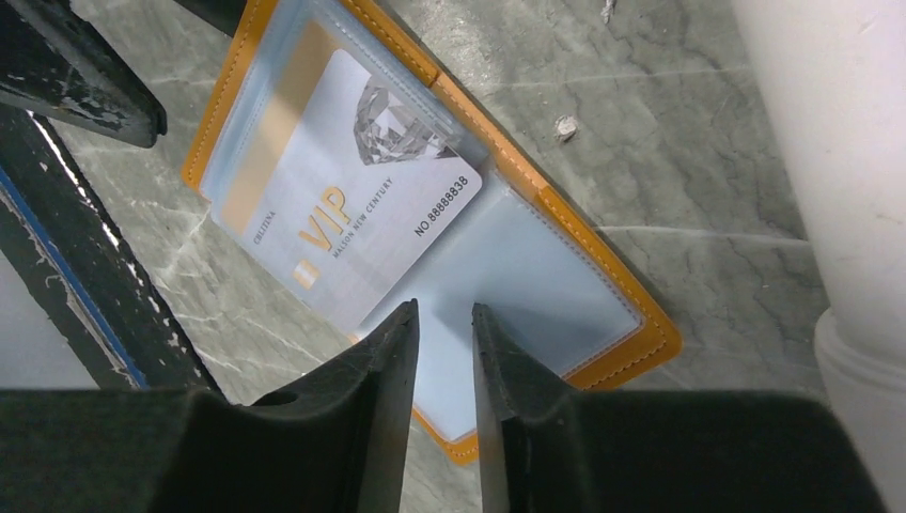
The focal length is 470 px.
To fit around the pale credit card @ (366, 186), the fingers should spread 7 cm.
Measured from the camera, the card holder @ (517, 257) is 14 cm away.
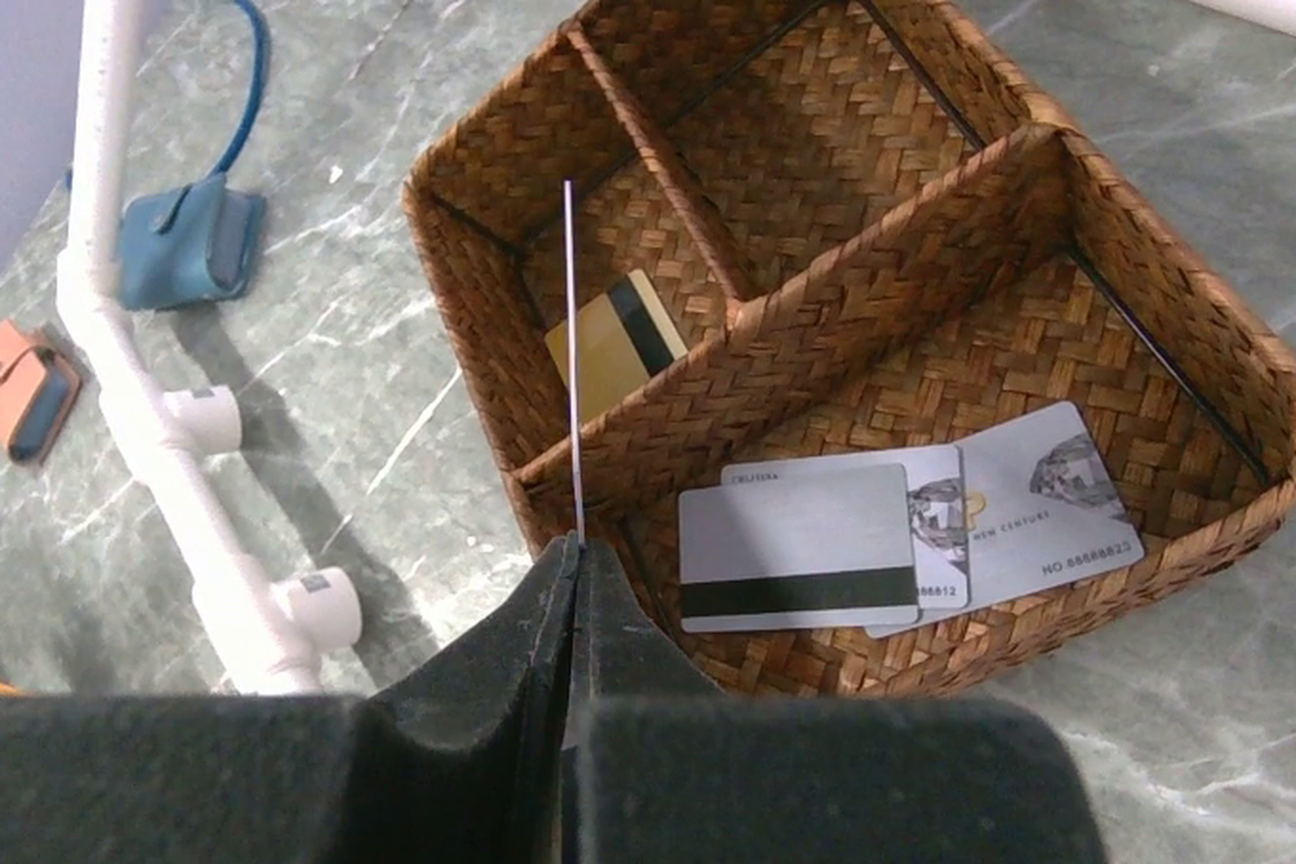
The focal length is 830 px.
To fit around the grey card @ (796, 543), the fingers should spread 5 cm.
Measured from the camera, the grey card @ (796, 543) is 29 cm away.
